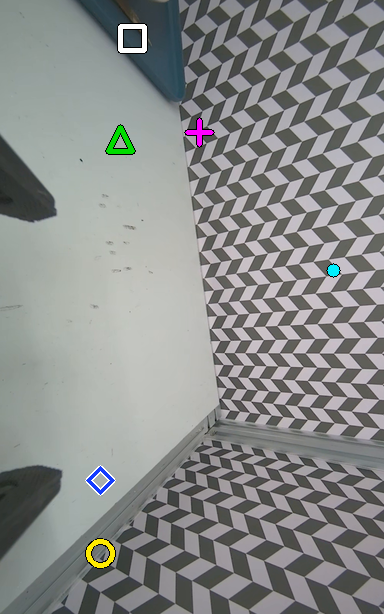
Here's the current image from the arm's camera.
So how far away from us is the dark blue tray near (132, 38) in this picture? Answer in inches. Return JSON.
{"answer_in": 13.1}
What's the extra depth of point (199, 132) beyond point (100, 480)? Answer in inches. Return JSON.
{"answer_in": 7.5}
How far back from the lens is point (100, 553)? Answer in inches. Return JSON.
{"answer_in": 12.2}
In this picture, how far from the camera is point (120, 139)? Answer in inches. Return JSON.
{"answer_in": 12.3}
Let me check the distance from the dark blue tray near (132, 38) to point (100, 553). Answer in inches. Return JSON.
{"answer_in": 25.3}
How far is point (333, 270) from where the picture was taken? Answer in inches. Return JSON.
{"answer_in": 15.3}
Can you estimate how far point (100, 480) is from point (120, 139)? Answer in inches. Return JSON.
{"answer_in": 15.0}
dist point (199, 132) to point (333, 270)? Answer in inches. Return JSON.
{"answer_in": 12.7}
